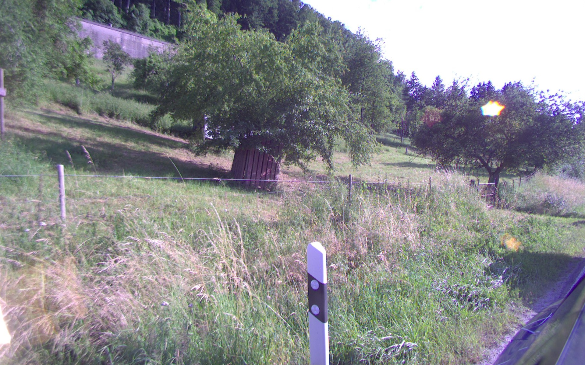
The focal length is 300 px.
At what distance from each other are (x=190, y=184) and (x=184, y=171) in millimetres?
2553

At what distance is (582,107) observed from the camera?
1585 centimetres

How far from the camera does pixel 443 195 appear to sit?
891cm

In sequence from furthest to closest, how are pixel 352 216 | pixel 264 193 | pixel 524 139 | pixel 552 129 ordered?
pixel 524 139
pixel 552 129
pixel 264 193
pixel 352 216

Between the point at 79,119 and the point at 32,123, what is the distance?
510cm

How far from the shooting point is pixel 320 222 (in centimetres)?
582

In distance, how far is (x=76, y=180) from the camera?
6890 millimetres

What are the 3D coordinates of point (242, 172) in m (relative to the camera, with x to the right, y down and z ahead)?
(-1.61, -0.20, 10.56)

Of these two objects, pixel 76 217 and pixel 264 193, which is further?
pixel 264 193

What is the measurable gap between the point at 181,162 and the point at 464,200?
419 inches

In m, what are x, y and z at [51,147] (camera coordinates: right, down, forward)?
(-6.63, -0.86, 8.46)

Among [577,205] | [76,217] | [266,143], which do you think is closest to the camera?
[76,217]

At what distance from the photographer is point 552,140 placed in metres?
15.8

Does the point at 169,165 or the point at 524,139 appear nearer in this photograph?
the point at 169,165

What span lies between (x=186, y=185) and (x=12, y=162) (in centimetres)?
359

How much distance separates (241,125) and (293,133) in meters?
1.81

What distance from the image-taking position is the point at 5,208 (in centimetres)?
473

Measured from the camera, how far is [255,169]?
10.6 m

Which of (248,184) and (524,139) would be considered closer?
(248,184)

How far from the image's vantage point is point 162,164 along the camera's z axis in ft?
35.9

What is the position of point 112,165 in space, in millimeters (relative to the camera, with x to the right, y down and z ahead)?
(-5265, -379, 9065)

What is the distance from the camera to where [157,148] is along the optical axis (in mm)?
13721

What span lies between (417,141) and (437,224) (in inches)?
584
